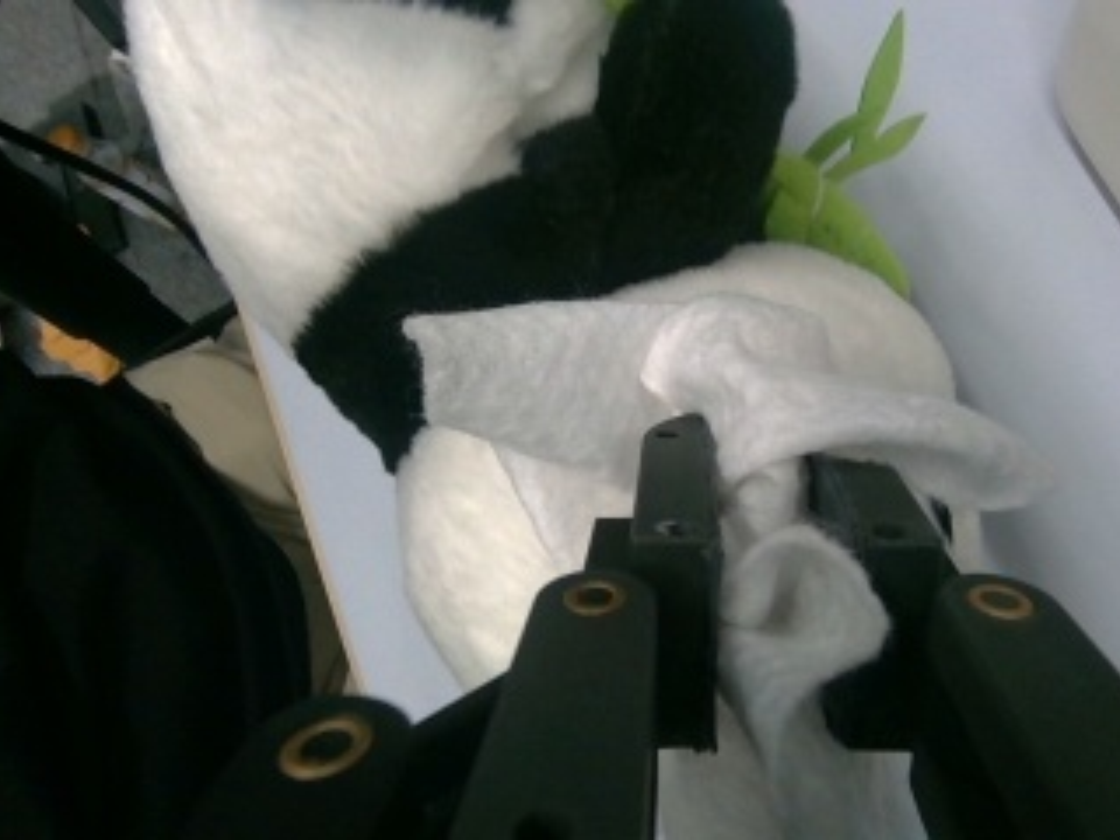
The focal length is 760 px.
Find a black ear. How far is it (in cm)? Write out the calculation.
Location: (698, 71)
Endpoints: (610, 143), (775, 143)
Apparent span = 775 - 610 = 165 px
Physical span ~ 3.2 cm
Depth = focal length * physical span / apparent span = 760 * 3.2 / 165 = 14.7 cm
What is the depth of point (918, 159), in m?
0.258
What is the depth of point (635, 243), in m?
0.147
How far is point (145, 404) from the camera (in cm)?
39.1
